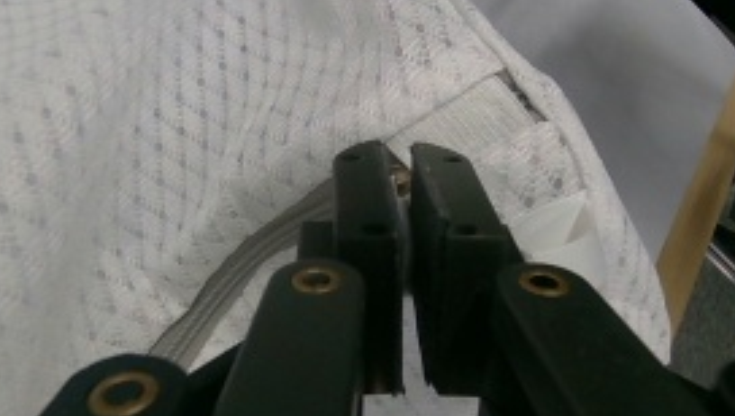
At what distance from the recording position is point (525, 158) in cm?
13.8

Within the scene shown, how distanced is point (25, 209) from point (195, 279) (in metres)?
0.04

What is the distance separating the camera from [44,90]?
0.425 ft

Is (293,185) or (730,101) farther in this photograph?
(730,101)

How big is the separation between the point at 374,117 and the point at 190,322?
0.188 feet

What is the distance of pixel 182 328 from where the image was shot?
0.12 metres

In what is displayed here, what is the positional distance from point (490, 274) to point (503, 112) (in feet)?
0.22

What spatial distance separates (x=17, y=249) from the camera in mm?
121

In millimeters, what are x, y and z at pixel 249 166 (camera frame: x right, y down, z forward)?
(-26, -9, 130)

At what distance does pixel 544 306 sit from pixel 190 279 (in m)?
0.08

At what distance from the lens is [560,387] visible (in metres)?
0.06

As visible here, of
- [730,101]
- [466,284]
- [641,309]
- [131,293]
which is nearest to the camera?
[466,284]

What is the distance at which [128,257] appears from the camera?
12.2 cm

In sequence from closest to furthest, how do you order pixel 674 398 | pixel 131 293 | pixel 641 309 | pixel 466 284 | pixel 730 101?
pixel 674 398, pixel 466 284, pixel 131 293, pixel 641 309, pixel 730 101

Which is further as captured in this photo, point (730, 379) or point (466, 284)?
point (466, 284)

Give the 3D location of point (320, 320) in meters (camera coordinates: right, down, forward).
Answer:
(-0.006, 0.013, 0.069)

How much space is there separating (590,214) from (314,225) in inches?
3.05

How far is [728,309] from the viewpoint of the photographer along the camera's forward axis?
1.21 m

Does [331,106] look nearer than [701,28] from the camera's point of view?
Yes

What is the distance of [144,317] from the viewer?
116 millimetres

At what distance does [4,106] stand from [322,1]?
3.05 inches

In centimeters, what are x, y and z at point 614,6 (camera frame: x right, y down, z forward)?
(11.3, -9.2, 27.0)

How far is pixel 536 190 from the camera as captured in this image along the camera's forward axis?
13.8 centimetres
